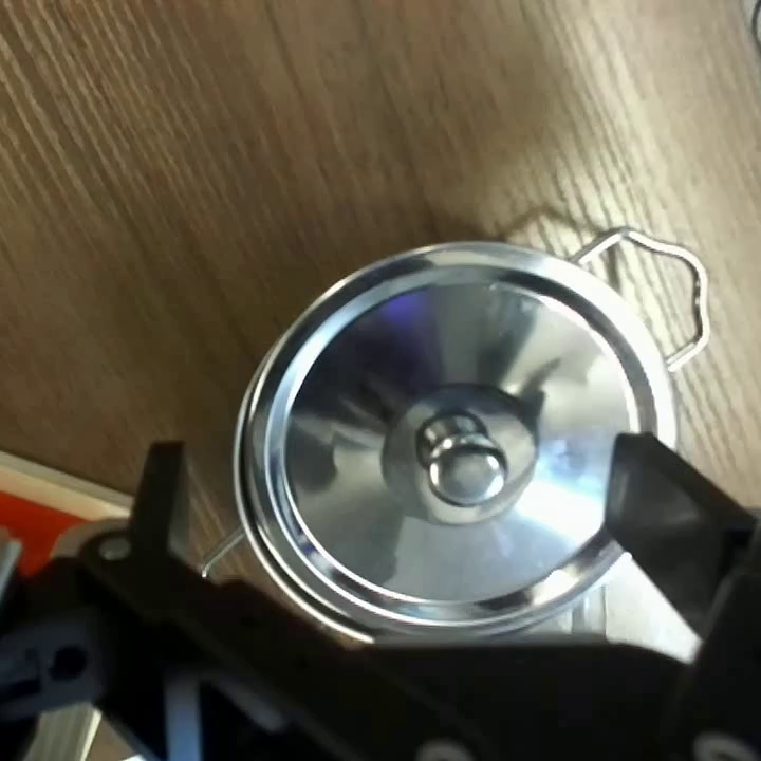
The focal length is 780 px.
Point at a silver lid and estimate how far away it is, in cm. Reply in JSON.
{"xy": [366, 369], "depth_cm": 18.6}
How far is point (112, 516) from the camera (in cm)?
22.9
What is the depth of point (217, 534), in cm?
23.7
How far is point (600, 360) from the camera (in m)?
0.184
